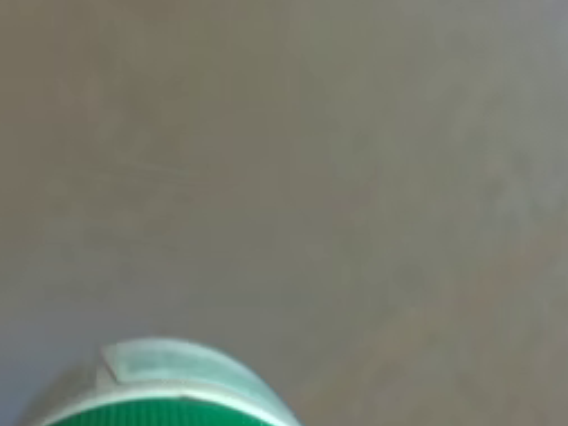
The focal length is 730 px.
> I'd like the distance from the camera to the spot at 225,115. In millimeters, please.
268 millimeters
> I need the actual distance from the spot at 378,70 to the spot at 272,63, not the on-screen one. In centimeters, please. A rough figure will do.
4 centimeters
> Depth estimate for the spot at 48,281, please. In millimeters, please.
287 millimeters
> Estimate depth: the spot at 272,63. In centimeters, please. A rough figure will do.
26 centimeters
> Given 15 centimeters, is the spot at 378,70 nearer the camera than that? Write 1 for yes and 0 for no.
0
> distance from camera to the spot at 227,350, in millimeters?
274 millimeters
